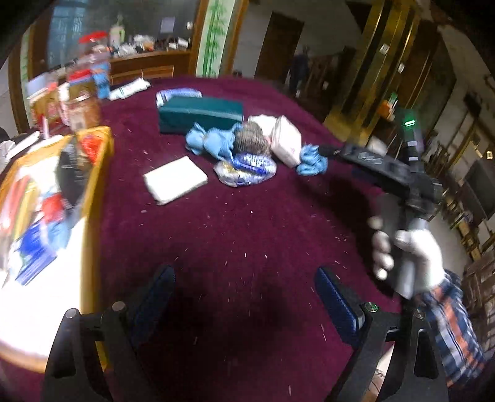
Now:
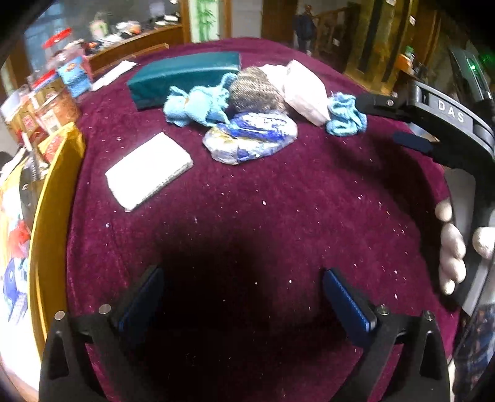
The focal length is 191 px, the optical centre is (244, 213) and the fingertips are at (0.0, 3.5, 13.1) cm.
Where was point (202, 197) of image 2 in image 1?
[213, 204]
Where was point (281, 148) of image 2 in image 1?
[264, 180]
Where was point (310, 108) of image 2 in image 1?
[286, 155]
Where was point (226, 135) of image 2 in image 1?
[231, 167]
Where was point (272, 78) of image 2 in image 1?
[264, 128]
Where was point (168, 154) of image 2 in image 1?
[191, 172]
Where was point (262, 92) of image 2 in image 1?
[257, 142]
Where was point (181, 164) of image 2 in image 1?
[200, 180]
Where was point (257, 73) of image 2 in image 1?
[255, 128]
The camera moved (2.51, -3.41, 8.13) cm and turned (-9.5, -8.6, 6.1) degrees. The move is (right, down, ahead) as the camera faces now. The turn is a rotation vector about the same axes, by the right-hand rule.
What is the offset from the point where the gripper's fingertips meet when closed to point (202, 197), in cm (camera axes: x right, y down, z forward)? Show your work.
Match in image 1: (213, 204)
Lens distortion: small
Without the rotation = (213, 204) rotated by (9.5, 8.6, -6.1) degrees = (239, 174)
Disparity in x = 239 − 202 = 37 px
Pixels from centre = 239 − 244 = -5 px
Depth = (focal length × move right − pixels from centre × move ahead) ÷ disparity = (191 × 2.51 − (-5) × 8.13) ÷ 37 = (479.41 − (-40.65)) ÷ 37 = 520.06 ÷ 37 = 14.1 cm
Right of the camera = (x − centre x) × depth ÷ focal length = (202 − 244) × 14.1 ÷ 191 = -3.1 cm
Down from the camera = (y − centre y) × depth ÷ focal length = (197 − 213) × 14.1 ÷ 191 = -1.2 cm
From the fingertips = (right, down, depth) − fingertips = (-3.1, -1.2, 14.1) − (0.0, 3.5, 13.1) = (-3.1, -4.7, 1.0) cm
Between the fingers? no
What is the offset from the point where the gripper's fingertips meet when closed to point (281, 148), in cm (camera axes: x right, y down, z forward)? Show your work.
Match in image 1: (264, 180)
Lens distortion: small
Without the rotation = (264, 180) rotated by (9.5, 8.6, -6.1) degrees = (290, 141)
Disparity in x = 290 − 281 = 9 px, too small to triangulate
Depth by eye ≈ 16.4 cm
Right of the camera ≈ 3.4 cm
Down from the camera ≈ -5.9 cm
From the fingertips = (right, down, depth) − fingertips = (3.4, -5.9, 16.4) − (0.0, 3.5, 13.1) = (3.4, -9.4, 3.3) cm
Between the fingers? no
